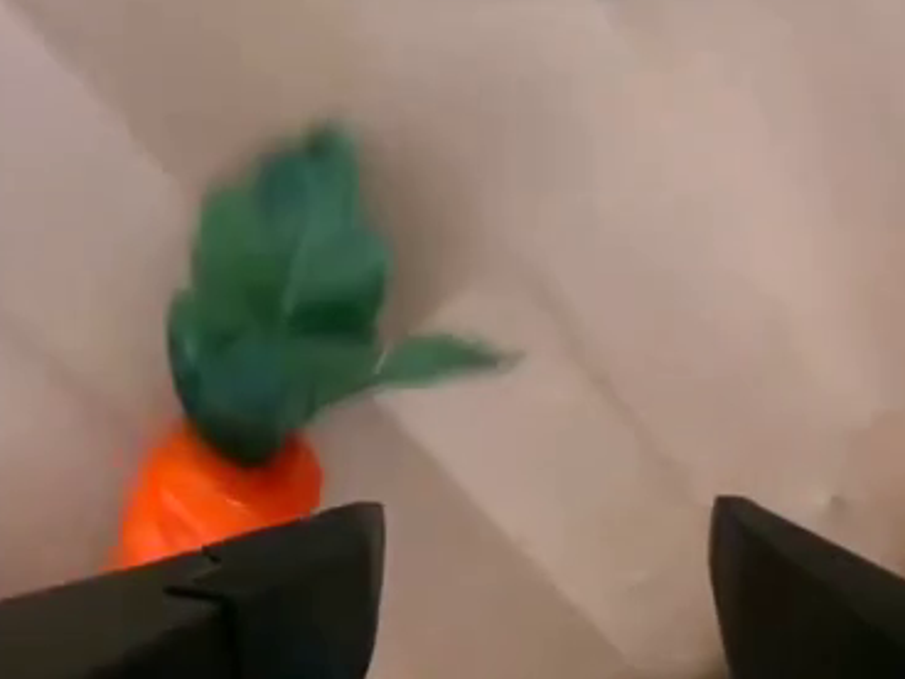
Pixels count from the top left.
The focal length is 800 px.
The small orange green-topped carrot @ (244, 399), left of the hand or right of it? It's left for the small orange green-topped carrot @ (244, 399).
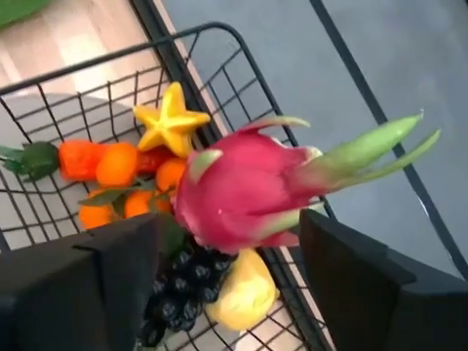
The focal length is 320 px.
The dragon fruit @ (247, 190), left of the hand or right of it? It's right for the dragon fruit @ (247, 190).
